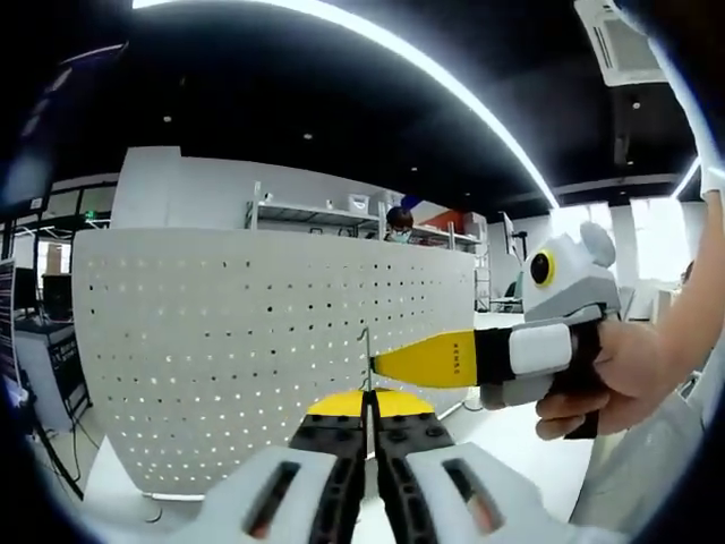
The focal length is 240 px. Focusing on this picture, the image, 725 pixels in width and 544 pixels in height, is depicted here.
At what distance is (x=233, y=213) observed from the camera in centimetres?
238.8

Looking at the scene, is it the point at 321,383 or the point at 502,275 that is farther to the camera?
the point at 502,275

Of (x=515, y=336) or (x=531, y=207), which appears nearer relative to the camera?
(x=515, y=336)

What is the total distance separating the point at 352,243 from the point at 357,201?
2.53m

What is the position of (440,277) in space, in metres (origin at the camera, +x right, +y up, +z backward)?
(0.141, 0.001, -0.443)

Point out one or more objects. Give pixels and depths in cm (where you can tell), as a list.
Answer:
- person (399, 222)
- white table (532, 448): 27.2 cm
- thin metal hook (368, 379)
- white perforated mounting plate (227, 341): 22.7 cm

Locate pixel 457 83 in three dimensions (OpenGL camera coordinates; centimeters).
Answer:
(75.3, 160.7, -138.9)

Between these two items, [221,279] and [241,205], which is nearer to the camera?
[221,279]

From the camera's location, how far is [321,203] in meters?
3.08

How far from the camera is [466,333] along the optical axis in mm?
99

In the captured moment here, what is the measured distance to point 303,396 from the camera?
27.8 cm

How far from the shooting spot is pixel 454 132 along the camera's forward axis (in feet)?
7.97

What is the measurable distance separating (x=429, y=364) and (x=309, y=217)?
104.40 inches

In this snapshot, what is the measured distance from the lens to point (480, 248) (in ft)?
14.63

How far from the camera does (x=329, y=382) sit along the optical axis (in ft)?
0.99

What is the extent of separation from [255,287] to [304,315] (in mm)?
70

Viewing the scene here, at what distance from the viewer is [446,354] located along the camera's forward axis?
10.0 cm

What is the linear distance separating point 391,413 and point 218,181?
119.51 inches
